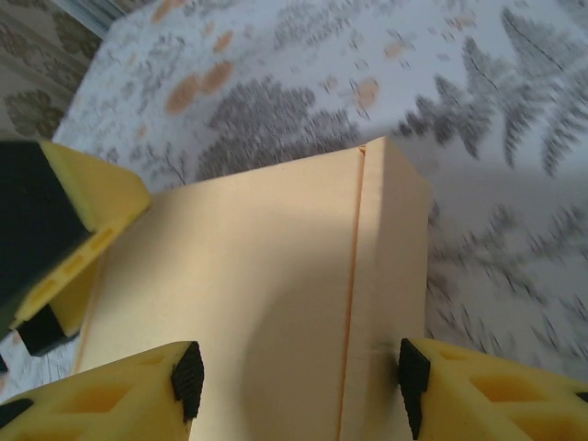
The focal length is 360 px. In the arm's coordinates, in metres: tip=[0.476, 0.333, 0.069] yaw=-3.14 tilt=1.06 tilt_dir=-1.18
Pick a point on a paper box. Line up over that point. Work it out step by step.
Paper box: pixel (288, 266)
Spot straight below the gripper: (309, 358)
Offset right in the image ≈ -0.005 m
Offset up in the image ≈ 0.027 m
Image right, in the arm's axes = (cos(yaw), sin(yaw)) = (cos(-3.14), sin(-3.14)) = (-1.000, -0.002)
Image up, in the arm's axes = (-sin(yaw), cos(yaw)) = (0.002, -1.000)
Move = offset right * image right + offset up * image up = -0.005 * (-1.000, -0.002) + 0.027 * (0.002, -1.000) = (0.005, -0.027) m
Target = tip + move = (0.476, 0.333) + (0.005, -0.027) = (0.481, 0.306) m
Length of the move = sqrt(0.005^2 + (-0.027)^2) = 0.027 m
Lined up before the move (within 0.02 m)? 0.027 >= 0.02, so no
